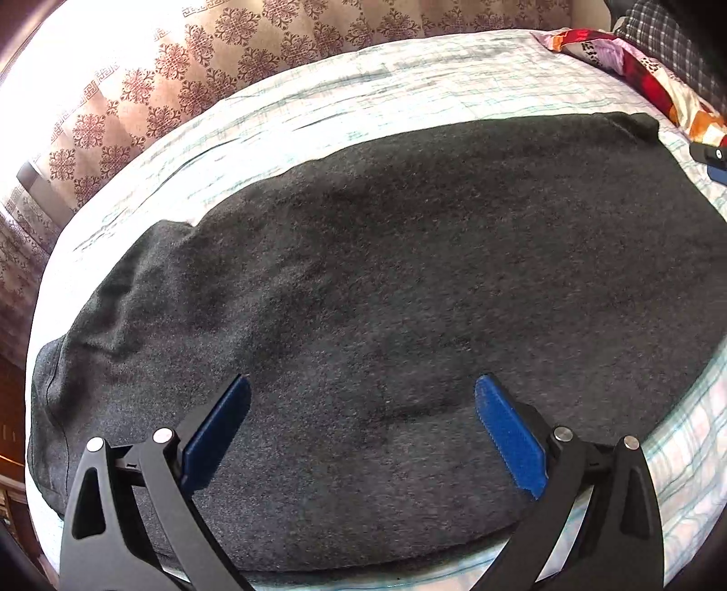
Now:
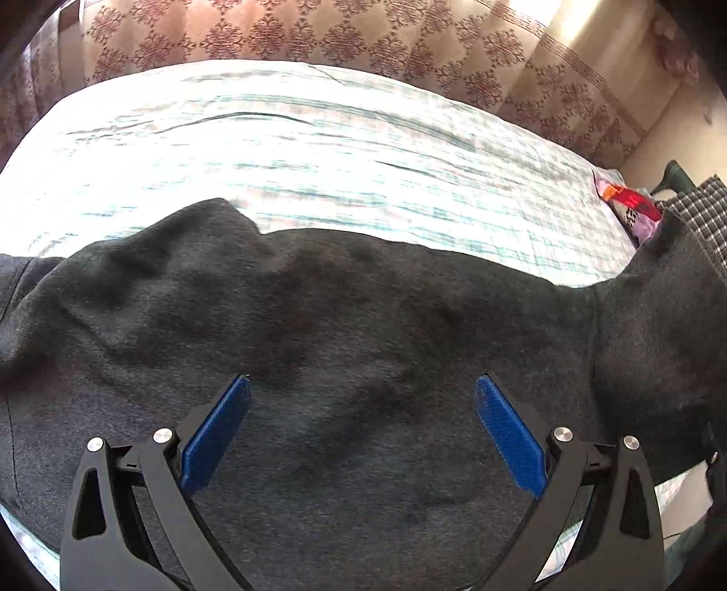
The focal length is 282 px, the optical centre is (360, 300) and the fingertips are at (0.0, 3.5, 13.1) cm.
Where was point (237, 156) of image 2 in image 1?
[186, 192]
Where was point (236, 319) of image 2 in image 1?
[173, 288]
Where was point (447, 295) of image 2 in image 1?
[334, 183]
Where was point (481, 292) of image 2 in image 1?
[380, 161]
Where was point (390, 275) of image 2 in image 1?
[274, 194]
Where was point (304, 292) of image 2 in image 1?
[212, 244]
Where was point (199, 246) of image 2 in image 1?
[148, 255]
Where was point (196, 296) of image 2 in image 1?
[149, 287]
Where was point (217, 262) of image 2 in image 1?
[157, 257]
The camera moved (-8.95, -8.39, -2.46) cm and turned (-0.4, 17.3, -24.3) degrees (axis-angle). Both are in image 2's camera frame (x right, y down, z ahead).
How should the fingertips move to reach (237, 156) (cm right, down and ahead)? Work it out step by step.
Match in image 1: (186, 192)
Lens distortion: too large to triangulate
Estimated depth ~ 23.7 cm
Right of the camera ~ -12.4 cm
Down from the camera ~ -14.6 cm
From the fingertips = (right, down, depth) - fingertips = (-12.4, -14.6, 23.7) - (0.0, 3.5, 13.1) = (-12.4, -18.1, 10.6) cm
Is that point where the fingertips would close? no
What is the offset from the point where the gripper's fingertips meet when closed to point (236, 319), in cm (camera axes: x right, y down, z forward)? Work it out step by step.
Match in image 1: (173, 288)
Lens distortion: too large to triangulate
Estimated depth ~ 14.8 cm
Right of the camera ~ -7.0 cm
Down from the camera ~ 1.0 cm
From the fingertips = (right, down, depth) - fingertips = (-7.0, 1.0, 14.8) - (0.0, 3.5, 13.1) = (-7.0, -2.5, 1.7) cm
Is that point where the fingertips would close? no
